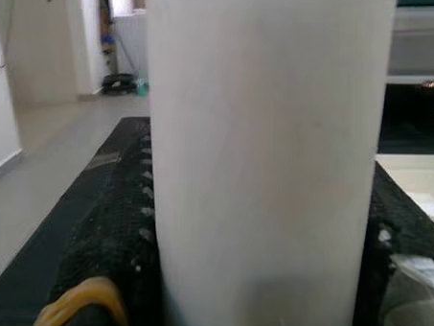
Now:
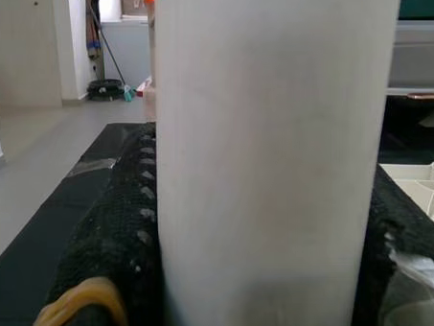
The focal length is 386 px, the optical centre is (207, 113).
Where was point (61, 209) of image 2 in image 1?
[80, 202]
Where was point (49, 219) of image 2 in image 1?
[68, 212]
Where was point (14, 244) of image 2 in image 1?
[36, 237]
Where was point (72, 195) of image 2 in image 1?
[89, 188]
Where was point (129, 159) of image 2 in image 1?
on the gripper
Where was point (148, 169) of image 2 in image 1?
on the gripper
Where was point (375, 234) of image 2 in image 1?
on the gripper
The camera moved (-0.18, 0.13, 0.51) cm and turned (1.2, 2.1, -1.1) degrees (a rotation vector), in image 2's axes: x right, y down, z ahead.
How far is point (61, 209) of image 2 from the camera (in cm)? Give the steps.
Match in image 1: (80, 202)
Lens distortion: small
Without the rotation = (80, 202) rotated by (-1.2, -2.1, 1.1) degrees = (62, 209)
Parallax in x = 62 - 61 = 1 px, too small to triangulate
Estimated depth: about 49.1 cm
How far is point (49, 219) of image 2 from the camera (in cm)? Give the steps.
Match in image 1: (68, 212)
Lens distortion: small
Without the rotation = (68, 212) rotated by (-1.2, -2.1, 1.1) degrees = (49, 219)
Parallax in x = 49 - 49 = 0 px, too small to triangulate
Estimated depth: about 47.1 cm
